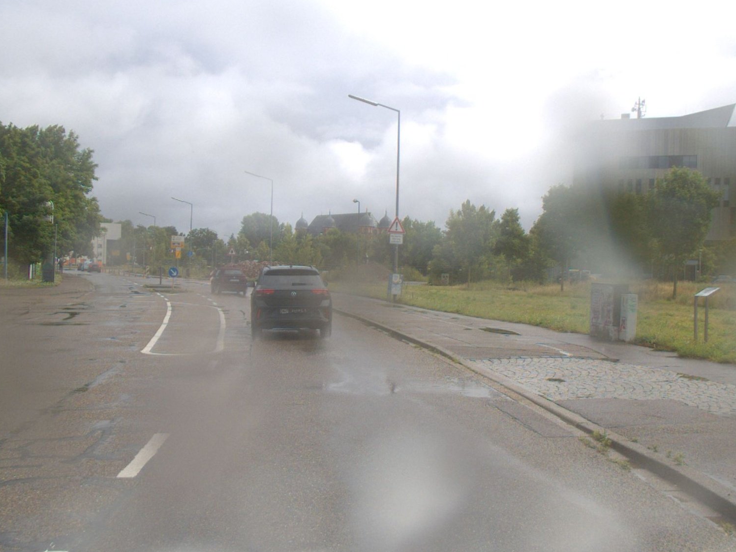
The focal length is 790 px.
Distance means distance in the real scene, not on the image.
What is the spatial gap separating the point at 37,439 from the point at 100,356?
6301 millimetres

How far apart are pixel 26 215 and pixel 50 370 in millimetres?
41113

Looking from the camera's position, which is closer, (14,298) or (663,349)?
(663,349)

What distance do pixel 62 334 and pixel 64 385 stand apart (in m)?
7.59

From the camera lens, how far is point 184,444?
6.95m

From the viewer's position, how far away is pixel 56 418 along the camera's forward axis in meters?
8.04

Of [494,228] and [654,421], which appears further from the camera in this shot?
[494,228]

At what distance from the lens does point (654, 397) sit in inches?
373

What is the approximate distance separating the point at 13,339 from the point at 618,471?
1434 cm

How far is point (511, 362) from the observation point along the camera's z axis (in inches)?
501

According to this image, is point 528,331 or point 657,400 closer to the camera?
point 657,400

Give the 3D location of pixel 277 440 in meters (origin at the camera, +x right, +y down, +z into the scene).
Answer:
(-0.80, 1.39, 7.05)

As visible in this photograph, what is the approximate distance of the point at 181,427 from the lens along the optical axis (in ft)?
25.0

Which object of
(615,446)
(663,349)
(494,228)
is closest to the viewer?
(615,446)

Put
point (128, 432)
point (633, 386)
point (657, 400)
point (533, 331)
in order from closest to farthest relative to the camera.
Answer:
point (128, 432) → point (657, 400) → point (633, 386) → point (533, 331)

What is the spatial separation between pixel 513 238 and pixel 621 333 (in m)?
57.4

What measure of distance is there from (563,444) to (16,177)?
48482 millimetres

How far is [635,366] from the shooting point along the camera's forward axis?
40.3 feet

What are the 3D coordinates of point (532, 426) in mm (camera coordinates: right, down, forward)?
(1617, 1409, 7846)

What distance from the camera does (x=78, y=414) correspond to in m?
8.29

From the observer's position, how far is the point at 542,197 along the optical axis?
5239cm

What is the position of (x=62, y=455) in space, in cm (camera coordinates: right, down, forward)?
(-251, 141, 649)

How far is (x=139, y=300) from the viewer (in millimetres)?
44833
